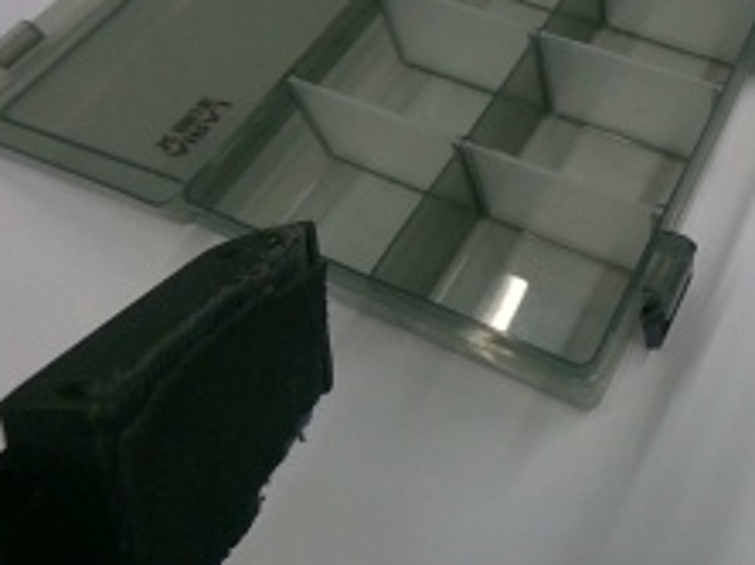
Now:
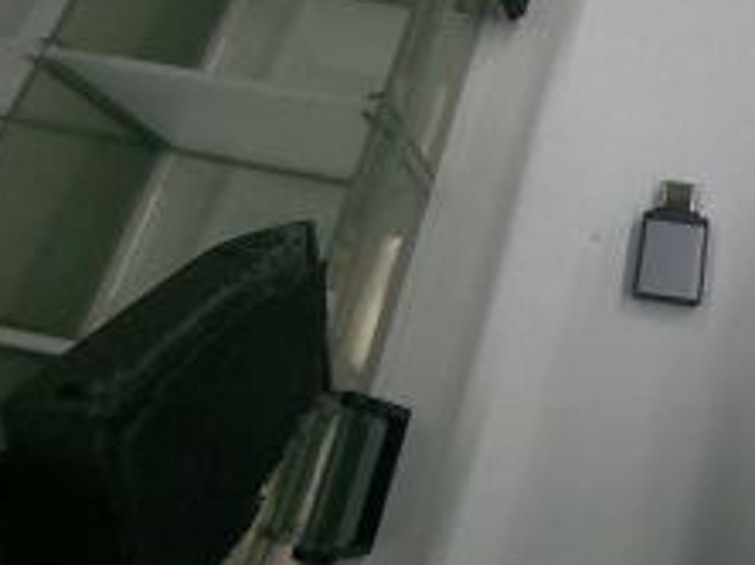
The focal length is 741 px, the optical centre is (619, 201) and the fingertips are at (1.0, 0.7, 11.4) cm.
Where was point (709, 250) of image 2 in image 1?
out of view
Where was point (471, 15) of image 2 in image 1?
[753, 64]
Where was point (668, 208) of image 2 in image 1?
out of view
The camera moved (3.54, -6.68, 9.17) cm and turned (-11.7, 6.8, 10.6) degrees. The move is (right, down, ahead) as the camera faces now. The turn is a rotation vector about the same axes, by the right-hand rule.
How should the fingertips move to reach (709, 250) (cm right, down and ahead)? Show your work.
Same point in image 1: out of view, so can't triangulate
Depth by eye ≈ 16.4 cm
Right of the camera = (x − centre x) × depth / focal length = (709 − 619) × 16.4 / 741 = 2.0 cm
Down from the camera = (y − centre y) × depth / focal length = (250 − 201) × 16.4 / 741 = 1.1 cm
Offset = (right, down, depth) − fingertips = (2.0, 1.1, 16.4) − (1.0, 0.7, 11.4) = (1.0, 0.4, 5.0) cm
Would the fingertips close on that exact spot? no
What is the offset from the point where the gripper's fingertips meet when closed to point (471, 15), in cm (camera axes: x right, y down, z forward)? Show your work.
Same point in image 1: (753, 64)
Lens distortion: small
Without the rotation = (753, 64) rotated by (11.7, -6.8, -10.6) degrees = (626, -113)
Shift in x = 626 − 471 = 155 px
Pixels from centre = 626 − 619 = 7 px
Depth = (focal length × move right − pixels from centre × move ahead) / shift = (741 × 3.54 − 7 × 9.17) / 155 = (2623.14 − 64.19) / 155 = 2558.95 / 155 = 16.5 cm
Right of the camera = (x − centre x) × depth / focal length = (471 − 619) × 16.5 / 741 = -3.3 cm
Down from the camera = (y − centre y) × depth / focal length = (15 − 201) × 16.5 / 741 = -4.1 cm
Offset = (right, down, depth) − fingertips = (-3.3, -4.1, 16.5) − (1.0, 0.7, 11.4) = (-4.3, -4.8, 5.1) cm
Would the fingertips close on that exact spot? no
